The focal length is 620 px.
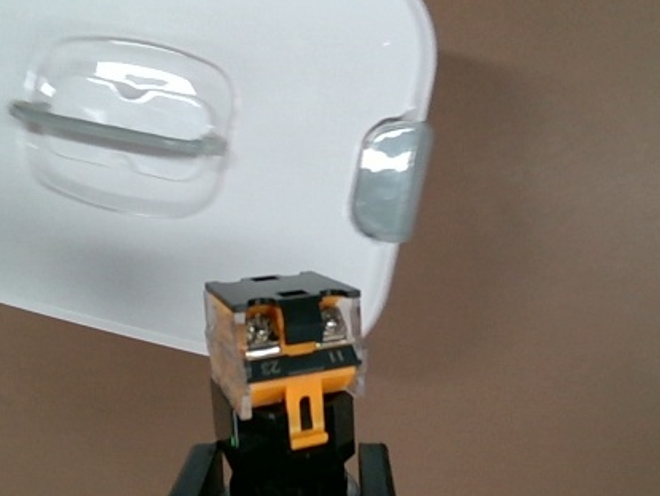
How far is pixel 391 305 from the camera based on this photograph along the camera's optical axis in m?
0.490

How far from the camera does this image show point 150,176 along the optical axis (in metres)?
0.353

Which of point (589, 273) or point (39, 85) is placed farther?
point (589, 273)

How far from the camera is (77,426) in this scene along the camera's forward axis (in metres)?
0.530

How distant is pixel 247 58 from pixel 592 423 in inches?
14.56

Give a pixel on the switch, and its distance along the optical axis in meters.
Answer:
(284,353), 0.123 meters

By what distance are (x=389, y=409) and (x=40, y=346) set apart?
11.97 inches

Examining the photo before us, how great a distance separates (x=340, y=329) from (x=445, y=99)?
0.383m

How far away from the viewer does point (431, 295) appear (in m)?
0.486

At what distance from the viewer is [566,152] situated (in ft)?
1.534

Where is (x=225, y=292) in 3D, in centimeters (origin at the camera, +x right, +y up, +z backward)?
(-2.3, -1.0, -13.7)

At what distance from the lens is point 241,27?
341mm

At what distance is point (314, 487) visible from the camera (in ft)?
0.413

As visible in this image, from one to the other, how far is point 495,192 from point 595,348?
14.2cm

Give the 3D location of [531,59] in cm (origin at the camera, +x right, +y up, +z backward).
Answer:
(15.3, 14.3, -46.8)

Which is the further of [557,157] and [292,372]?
[557,157]

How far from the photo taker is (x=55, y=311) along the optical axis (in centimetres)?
37.0
